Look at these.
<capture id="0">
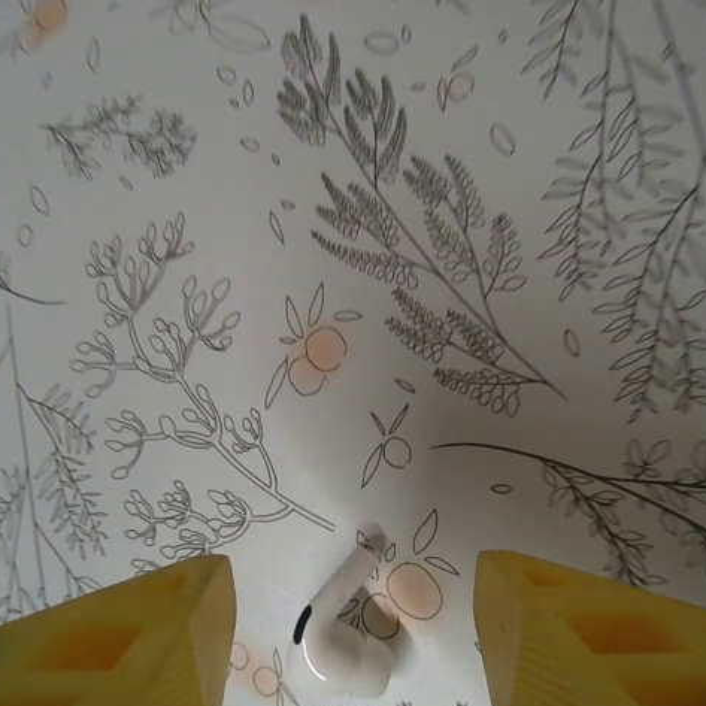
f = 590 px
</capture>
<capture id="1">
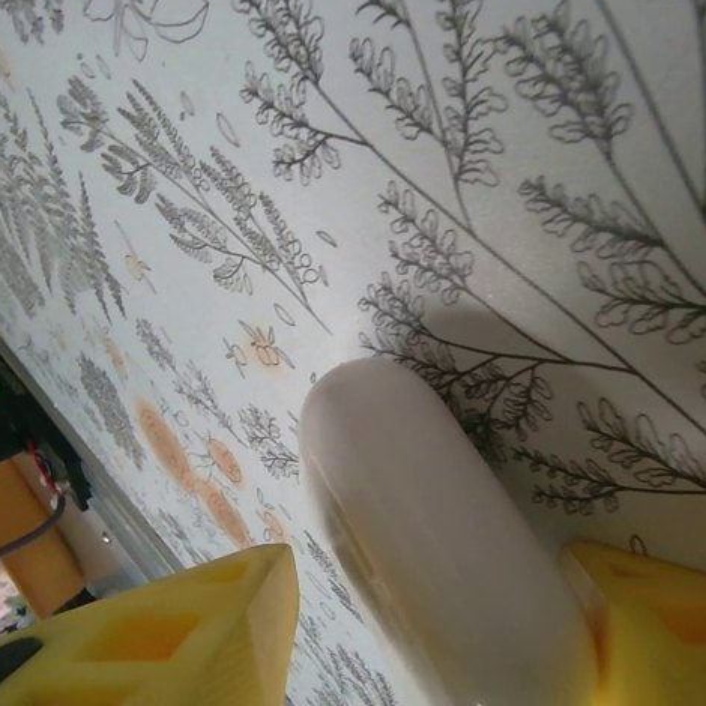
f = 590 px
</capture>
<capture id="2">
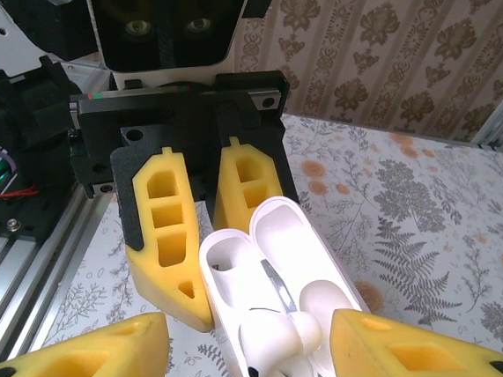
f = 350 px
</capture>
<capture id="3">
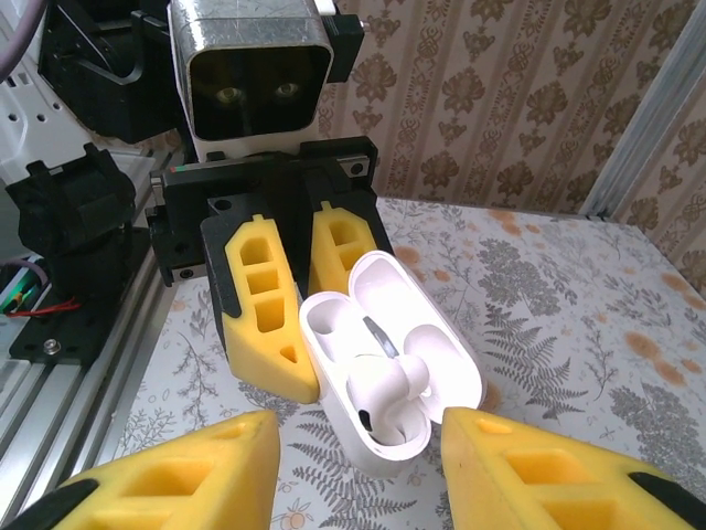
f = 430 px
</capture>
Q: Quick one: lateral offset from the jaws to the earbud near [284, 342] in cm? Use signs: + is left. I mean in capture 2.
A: -0.9
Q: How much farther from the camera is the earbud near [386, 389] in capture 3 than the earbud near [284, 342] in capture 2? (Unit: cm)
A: 2.3
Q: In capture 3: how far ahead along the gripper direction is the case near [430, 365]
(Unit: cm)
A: 3.2
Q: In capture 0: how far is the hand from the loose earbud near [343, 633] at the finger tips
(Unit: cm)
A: 3.9
